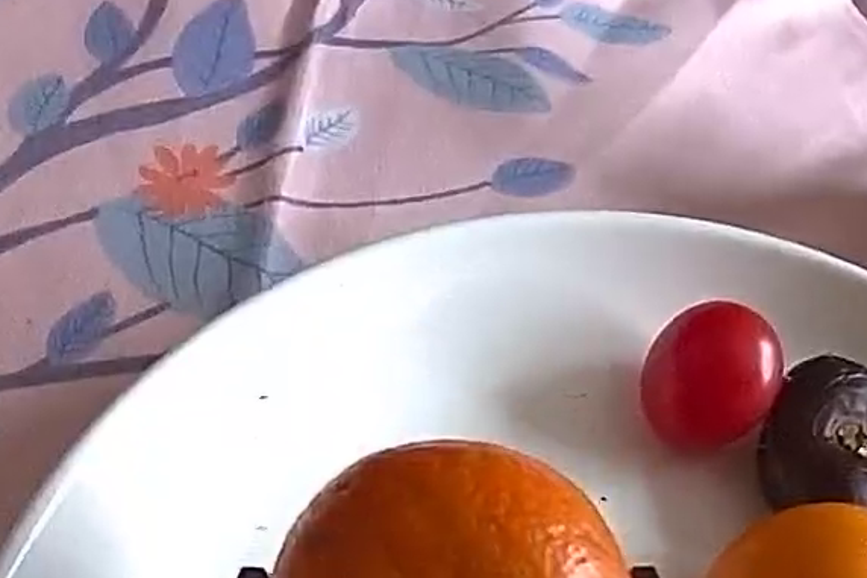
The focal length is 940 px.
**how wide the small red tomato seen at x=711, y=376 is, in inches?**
1.1in.

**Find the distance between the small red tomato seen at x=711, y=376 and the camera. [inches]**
7.1in.

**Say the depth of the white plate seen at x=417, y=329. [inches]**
7.1in.

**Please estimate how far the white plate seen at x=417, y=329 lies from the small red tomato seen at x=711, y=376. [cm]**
5.9cm.

